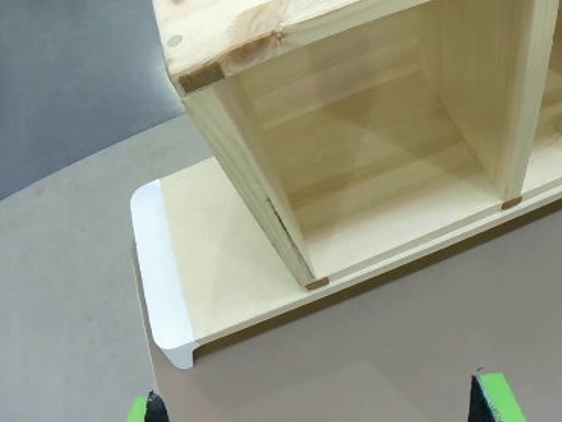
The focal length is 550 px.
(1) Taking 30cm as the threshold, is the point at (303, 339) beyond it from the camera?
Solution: Yes
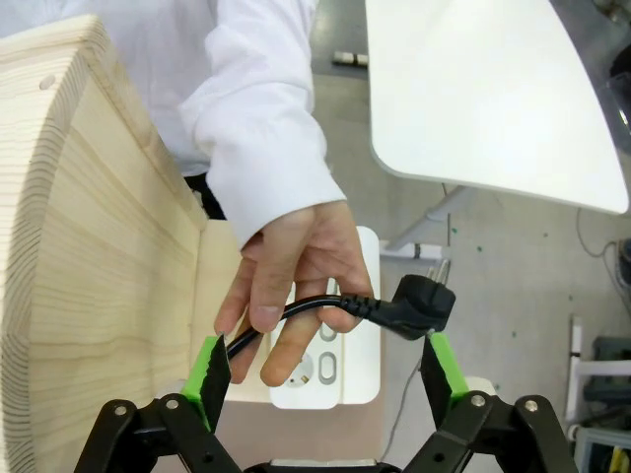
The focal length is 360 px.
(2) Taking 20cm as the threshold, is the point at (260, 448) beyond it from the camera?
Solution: Yes
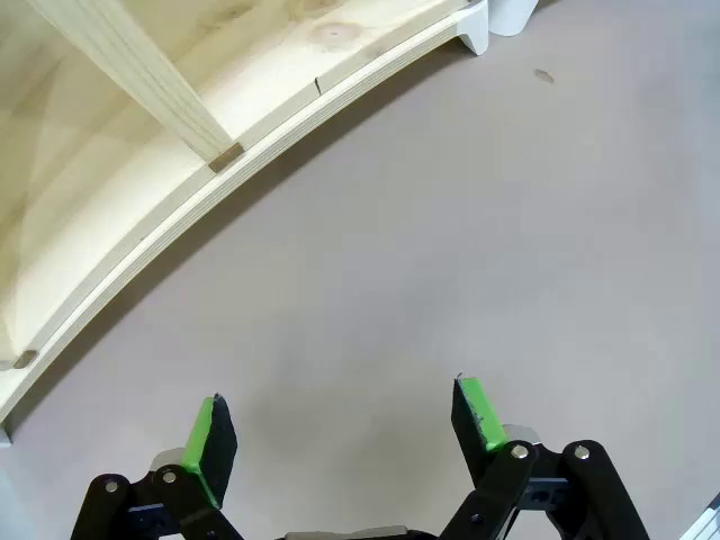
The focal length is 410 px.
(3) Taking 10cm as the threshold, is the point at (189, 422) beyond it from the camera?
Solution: Yes
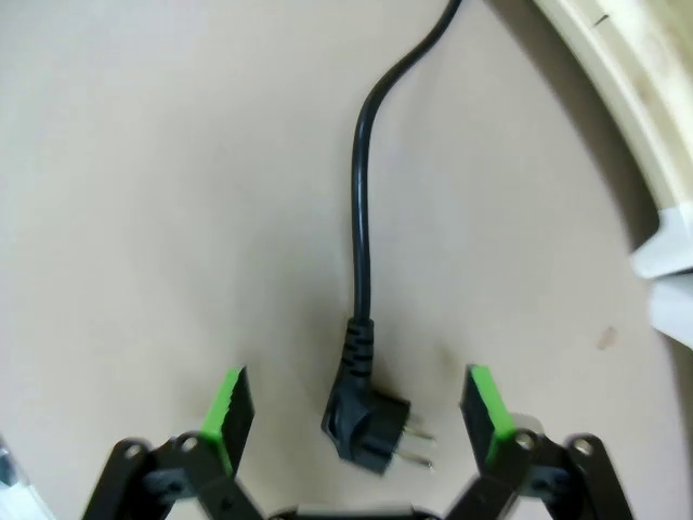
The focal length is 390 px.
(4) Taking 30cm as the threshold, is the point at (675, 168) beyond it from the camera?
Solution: No
